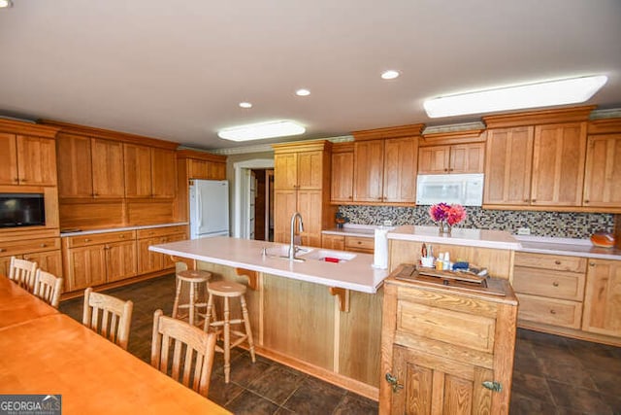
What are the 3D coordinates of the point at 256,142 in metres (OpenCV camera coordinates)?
(-1.03, -1.24, 5.24)

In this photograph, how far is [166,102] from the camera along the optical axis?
2.94 metres

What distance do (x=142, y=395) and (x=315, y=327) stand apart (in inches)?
57.7

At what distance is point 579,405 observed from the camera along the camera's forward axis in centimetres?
200

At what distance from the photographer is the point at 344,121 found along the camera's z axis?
3.68 meters

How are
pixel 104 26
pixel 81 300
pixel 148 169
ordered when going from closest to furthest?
pixel 104 26 < pixel 81 300 < pixel 148 169

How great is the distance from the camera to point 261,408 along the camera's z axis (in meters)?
1.89

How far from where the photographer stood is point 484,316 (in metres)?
1.41

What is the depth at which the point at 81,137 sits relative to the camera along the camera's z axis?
159 inches

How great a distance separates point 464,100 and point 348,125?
5.22ft

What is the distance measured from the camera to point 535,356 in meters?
2.60

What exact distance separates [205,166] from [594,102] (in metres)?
5.75

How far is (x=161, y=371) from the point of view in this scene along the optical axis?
1165 mm

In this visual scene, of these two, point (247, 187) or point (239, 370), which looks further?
point (247, 187)

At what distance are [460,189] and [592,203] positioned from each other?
128 centimetres

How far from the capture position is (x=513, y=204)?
3311mm

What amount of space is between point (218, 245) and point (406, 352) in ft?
6.87

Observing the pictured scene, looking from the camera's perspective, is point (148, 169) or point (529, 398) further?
point (148, 169)

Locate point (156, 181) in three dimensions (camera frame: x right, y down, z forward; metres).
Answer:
(-2.80, -0.48, 5.01)

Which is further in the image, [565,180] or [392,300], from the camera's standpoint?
[565,180]

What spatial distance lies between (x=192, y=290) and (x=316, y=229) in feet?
7.35

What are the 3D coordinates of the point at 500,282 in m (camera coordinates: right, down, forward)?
(1.08, 0.43, 1.57)

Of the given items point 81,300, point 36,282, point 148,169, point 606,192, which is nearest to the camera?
point 36,282
